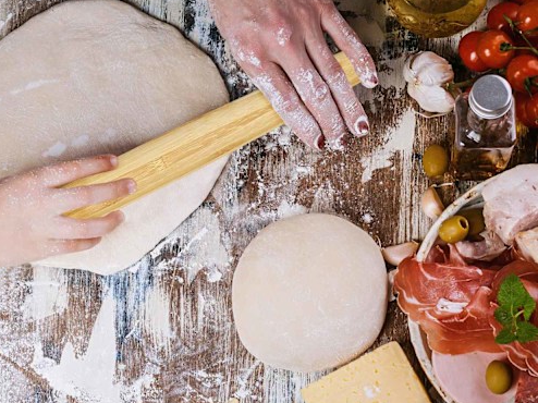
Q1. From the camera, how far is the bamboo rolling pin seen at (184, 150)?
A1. roughly 0.846m

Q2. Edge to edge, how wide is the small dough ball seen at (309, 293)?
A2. roughly 0.124m

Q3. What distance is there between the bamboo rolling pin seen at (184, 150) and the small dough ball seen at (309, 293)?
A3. roughly 0.156m

